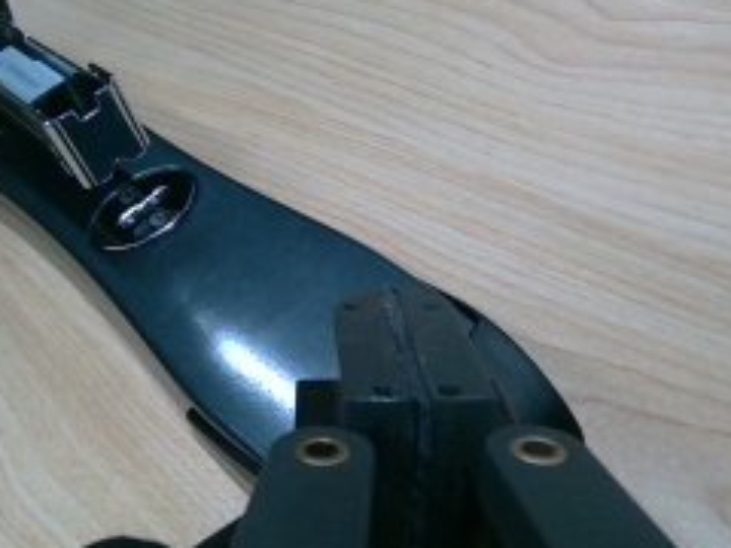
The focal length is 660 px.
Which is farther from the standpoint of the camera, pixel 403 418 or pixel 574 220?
pixel 574 220

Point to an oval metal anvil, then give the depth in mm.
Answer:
(144, 214), 153 mm

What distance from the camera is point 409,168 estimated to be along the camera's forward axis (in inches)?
6.75

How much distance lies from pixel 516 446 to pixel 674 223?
9.5 cm

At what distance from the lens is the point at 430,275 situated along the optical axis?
0.485 ft

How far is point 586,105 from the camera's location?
0.574ft

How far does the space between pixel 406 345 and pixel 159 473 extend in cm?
6.7

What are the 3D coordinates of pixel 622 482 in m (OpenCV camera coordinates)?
(0.043, 0.035, 0.111)

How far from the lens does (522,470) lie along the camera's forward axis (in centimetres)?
6.5

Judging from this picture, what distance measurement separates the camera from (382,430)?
76 mm

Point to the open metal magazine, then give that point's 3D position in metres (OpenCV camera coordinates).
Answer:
(44, 98), at (-0.065, -0.036, 0.132)

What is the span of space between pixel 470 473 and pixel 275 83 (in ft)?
0.53

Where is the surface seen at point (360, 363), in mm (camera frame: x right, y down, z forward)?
(-1, 11, 84)

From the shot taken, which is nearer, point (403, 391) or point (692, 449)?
point (403, 391)

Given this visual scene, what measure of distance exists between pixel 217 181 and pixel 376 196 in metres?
0.04

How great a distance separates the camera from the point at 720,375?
121 millimetres

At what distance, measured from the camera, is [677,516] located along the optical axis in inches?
4.20

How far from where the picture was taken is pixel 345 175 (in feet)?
0.57

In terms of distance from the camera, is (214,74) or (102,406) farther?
(214,74)
